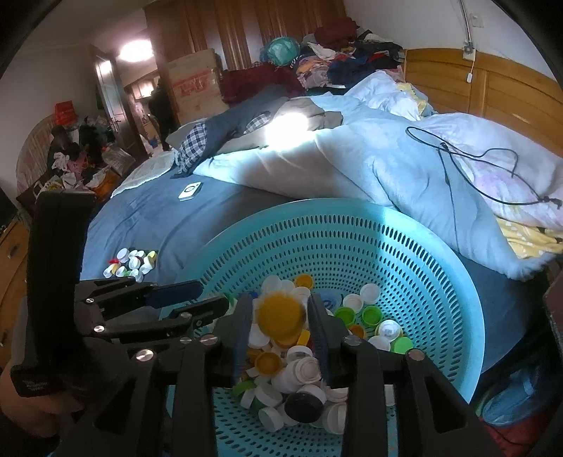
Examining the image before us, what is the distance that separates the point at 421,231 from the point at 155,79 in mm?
3656

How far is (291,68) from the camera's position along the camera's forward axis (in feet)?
4.411

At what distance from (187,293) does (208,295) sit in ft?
0.332

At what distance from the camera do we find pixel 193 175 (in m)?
0.826

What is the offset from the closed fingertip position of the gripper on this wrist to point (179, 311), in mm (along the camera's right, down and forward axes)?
(-71, 13, 9)

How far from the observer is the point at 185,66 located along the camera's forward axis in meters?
1.209

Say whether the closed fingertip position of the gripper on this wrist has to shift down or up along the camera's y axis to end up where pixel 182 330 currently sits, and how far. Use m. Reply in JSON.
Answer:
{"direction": "down", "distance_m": 0.018}

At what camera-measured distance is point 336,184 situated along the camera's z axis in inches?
19.60

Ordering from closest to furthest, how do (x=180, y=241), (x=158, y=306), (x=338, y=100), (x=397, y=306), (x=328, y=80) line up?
1. (x=158, y=306)
2. (x=397, y=306)
3. (x=180, y=241)
4. (x=338, y=100)
5. (x=328, y=80)

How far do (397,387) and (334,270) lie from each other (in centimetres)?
29.4

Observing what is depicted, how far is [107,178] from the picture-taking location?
4.489 ft

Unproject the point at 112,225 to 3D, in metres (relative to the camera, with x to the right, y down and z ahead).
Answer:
(-0.625, -0.066, 0.647)

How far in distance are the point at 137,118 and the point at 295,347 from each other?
332.4 centimetres

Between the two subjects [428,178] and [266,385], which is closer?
[266,385]

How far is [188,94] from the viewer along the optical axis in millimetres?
1349

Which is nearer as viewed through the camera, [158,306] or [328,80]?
[158,306]

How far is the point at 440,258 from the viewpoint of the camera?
8.24 inches

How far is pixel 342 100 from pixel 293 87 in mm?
631

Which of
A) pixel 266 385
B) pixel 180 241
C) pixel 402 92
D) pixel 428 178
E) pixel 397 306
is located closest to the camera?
pixel 266 385

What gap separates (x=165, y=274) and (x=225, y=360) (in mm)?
407

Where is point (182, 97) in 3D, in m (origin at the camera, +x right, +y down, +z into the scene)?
(-0.777, -1.190, 1.357)

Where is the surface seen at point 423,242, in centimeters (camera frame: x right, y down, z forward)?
(18.8, -0.2, 23.3)

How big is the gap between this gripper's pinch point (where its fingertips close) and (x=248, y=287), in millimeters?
215

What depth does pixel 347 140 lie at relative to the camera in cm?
54.0

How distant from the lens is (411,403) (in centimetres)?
4.4

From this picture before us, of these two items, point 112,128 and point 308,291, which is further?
point 112,128

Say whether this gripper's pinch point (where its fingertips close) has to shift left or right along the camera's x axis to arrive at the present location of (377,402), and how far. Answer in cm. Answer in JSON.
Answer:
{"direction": "right", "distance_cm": 2.8}
